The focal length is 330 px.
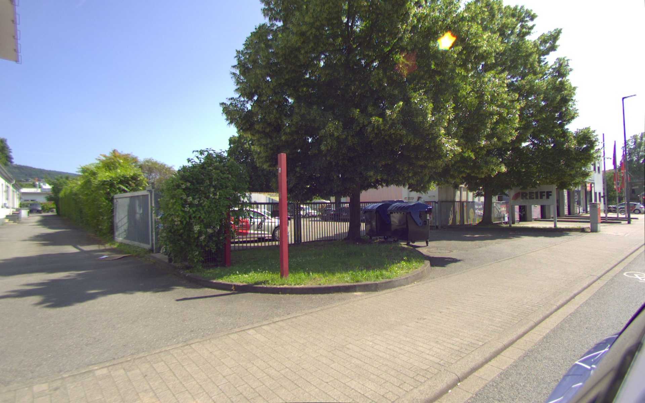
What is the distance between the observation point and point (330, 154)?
314 inches

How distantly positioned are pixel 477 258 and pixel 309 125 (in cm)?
533

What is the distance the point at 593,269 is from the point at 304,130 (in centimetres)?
715

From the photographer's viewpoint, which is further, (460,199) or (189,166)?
(460,199)

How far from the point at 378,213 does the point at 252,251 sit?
5329 mm

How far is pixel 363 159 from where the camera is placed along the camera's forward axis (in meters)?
8.28

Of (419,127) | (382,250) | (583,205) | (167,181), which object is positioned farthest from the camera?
(583,205)

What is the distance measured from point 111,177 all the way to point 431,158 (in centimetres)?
1117

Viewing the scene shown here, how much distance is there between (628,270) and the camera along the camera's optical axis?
733 centimetres

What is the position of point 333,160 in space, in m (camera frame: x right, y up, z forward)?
(0.37, 0.88, 8.19)

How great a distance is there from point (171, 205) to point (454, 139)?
680cm

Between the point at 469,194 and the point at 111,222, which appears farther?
the point at 469,194

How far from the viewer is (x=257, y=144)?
8535 millimetres

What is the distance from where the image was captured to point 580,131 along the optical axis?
52.1ft

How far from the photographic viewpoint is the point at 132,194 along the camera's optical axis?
10.3 meters

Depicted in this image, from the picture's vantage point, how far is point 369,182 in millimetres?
11380

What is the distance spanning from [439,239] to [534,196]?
8498mm

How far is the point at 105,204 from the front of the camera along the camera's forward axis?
11.9 metres

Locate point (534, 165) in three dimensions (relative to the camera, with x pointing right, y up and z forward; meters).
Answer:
(12.68, 1.82, 19.57)

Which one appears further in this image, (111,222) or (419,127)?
(111,222)

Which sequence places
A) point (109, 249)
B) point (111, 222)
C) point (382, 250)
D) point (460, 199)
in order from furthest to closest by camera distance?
point (460, 199), point (111, 222), point (109, 249), point (382, 250)

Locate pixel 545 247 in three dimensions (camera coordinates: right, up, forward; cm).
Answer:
(716, -151, 1053)

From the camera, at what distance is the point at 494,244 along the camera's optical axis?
11.1 metres
